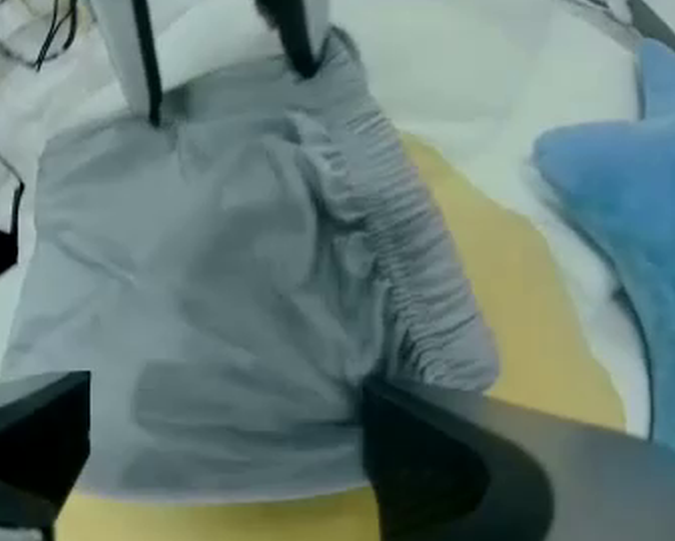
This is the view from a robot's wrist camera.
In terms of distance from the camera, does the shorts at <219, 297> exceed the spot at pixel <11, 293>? no
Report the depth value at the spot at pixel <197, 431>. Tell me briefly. Approximately 0.101 m.
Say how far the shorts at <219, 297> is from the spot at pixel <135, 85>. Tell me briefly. 0.107 m or so.
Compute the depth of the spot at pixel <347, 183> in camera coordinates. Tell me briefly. Estimated at 0.117 m.
